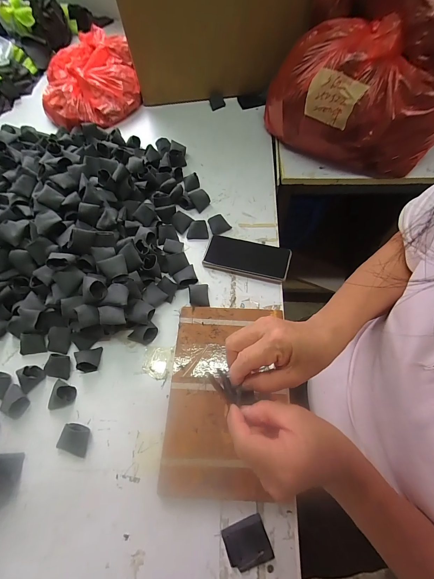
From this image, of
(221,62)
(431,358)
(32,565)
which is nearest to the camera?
(431,358)

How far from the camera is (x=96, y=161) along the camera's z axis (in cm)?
58.5

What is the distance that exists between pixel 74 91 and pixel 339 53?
2.146ft

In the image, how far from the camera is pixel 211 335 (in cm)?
44.2

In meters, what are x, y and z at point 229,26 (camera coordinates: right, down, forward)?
(0.042, -0.837, 0.889)

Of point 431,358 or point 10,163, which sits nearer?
point 431,358

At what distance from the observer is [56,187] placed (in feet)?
1.73

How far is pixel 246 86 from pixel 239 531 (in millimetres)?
1487

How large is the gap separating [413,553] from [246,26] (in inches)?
49.89

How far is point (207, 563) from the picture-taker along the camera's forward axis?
1.025 ft

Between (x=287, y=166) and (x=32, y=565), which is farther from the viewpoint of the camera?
(x=287, y=166)

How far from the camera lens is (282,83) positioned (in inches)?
23.42

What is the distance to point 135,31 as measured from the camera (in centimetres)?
88.2

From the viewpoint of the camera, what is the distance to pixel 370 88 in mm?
490

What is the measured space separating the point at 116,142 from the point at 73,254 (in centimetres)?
37.7

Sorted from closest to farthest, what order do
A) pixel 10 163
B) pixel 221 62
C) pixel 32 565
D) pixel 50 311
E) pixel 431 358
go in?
pixel 431 358, pixel 32 565, pixel 50 311, pixel 10 163, pixel 221 62

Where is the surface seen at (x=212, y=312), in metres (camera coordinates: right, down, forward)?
(-0.008, 0.043, 0.462)

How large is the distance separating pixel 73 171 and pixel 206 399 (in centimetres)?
50.8

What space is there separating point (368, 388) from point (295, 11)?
1.04 m

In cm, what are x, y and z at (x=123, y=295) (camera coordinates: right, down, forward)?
(-14.9, 1.2, 42.5)

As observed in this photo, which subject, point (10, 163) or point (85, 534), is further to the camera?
point (10, 163)

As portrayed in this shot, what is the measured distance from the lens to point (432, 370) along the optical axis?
0.23 m

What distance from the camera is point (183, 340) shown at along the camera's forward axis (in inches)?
17.35
